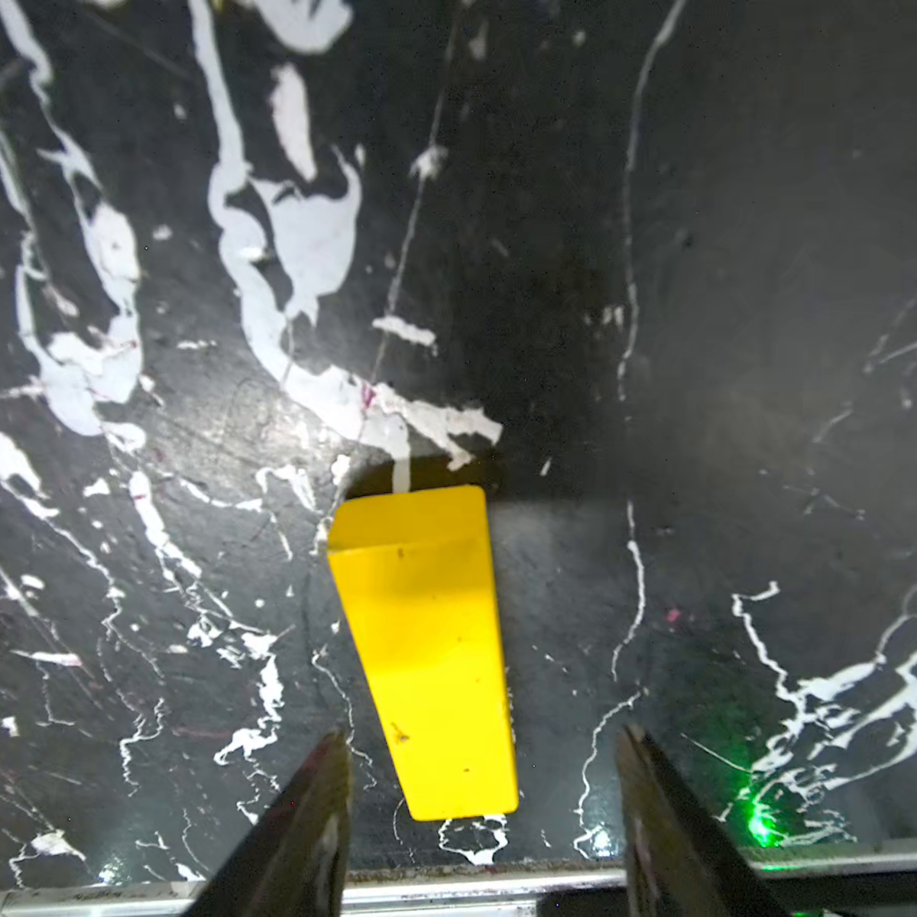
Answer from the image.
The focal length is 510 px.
The width of the loose yellow block is 30 mm.
The black marbled tabletop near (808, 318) is at a depth of 90 mm.
The distance between the lens and the loose yellow block is 103 mm.
